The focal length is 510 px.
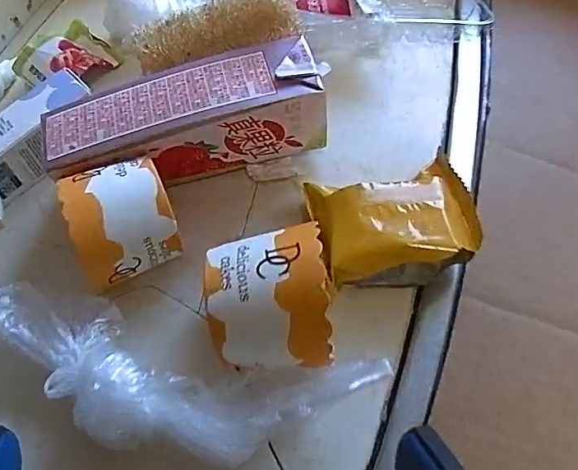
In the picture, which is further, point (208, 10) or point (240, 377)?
point (208, 10)

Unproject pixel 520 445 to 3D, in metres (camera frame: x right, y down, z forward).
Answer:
(0.101, 0.084, 0.183)

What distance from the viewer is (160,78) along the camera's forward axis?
22.4 cm

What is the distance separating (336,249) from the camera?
0.213 m

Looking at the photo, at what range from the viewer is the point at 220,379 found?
0.687 feet

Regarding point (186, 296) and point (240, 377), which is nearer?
point (240, 377)

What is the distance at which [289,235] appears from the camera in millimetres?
188

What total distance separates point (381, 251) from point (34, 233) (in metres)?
0.184

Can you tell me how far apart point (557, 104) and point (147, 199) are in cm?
24.6

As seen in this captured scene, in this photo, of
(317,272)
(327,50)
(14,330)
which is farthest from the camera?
(327,50)

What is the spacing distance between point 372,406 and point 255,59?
16.2 cm

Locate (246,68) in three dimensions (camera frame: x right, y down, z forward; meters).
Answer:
(-0.018, -0.077, 0.223)

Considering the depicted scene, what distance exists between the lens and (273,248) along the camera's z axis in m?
0.185

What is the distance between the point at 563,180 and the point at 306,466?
198 millimetres

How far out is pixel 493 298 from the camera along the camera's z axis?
21.6 centimetres

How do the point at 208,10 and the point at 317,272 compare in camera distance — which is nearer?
the point at 317,272

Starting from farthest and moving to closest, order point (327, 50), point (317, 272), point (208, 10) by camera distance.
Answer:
point (327, 50) > point (208, 10) > point (317, 272)

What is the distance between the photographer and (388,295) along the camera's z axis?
0.749 ft

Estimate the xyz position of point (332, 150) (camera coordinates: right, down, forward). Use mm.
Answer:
(24, -46, 271)

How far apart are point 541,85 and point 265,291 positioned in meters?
0.232

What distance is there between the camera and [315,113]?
0.753 feet

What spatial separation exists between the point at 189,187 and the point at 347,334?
0.371 feet

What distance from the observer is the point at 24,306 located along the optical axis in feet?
0.673
